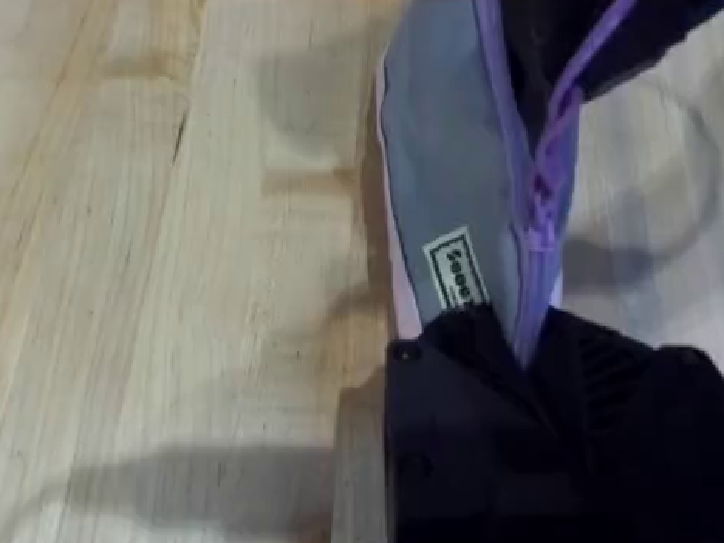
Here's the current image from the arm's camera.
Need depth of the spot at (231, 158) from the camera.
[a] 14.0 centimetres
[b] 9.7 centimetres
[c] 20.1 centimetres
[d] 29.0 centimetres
d
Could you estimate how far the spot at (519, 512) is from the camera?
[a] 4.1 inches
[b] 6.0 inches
a
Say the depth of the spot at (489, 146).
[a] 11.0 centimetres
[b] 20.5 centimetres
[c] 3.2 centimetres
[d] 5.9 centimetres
b
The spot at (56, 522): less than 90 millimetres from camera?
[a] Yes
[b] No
b
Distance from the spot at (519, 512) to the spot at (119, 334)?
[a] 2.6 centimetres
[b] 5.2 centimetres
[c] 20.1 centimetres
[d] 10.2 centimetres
c
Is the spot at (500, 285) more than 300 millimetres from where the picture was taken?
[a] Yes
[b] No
b
